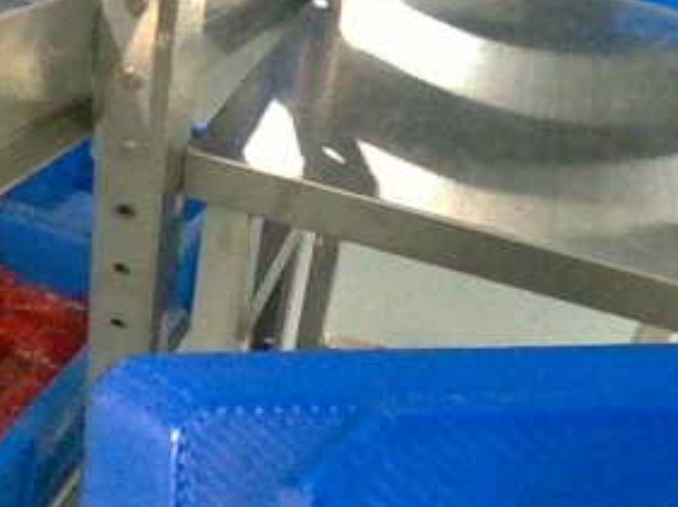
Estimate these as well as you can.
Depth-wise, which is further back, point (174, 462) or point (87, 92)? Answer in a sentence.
I'd go with point (87, 92).
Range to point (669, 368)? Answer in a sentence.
It's about 0.070 m away.
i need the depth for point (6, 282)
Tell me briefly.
Estimated at 1.117 m.
